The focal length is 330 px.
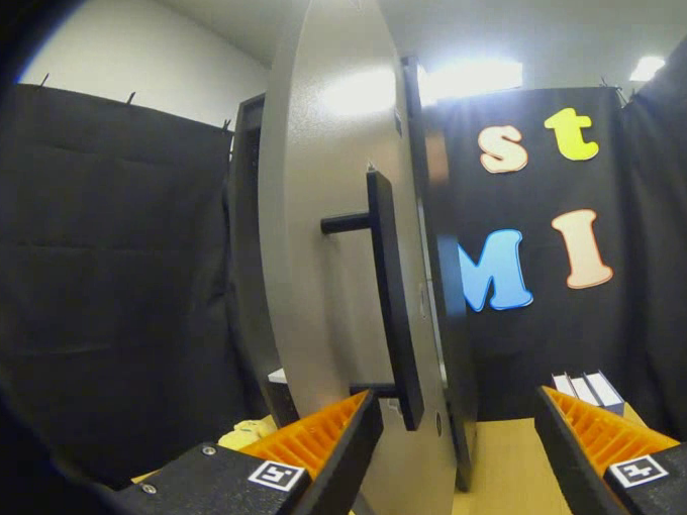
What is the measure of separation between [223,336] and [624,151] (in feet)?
5.767

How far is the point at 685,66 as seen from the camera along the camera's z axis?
15.60 inches

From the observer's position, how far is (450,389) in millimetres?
448

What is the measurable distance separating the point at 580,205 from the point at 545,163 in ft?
0.768

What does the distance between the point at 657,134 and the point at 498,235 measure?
28.40 inches

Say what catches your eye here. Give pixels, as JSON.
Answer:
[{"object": "light wooden table", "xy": [504, 505]}, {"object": "grey cabinet door", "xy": [332, 212]}]

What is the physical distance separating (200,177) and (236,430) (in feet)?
3.786

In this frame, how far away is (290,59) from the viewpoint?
0.573 ft

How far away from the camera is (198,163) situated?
1.380 m

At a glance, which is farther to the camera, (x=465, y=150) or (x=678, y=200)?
(x=465, y=150)

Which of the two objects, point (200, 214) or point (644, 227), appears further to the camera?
point (200, 214)

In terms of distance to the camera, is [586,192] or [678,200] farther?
[586,192]

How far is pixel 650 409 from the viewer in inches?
25.08

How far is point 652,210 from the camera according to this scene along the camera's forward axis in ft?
2.398

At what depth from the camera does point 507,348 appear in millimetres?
975

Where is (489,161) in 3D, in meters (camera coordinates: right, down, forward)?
(0.531, -0.429, 1.118)

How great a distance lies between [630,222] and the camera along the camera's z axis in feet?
2.652

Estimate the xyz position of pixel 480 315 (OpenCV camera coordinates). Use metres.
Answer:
(0.455, 0.231, 1.038)
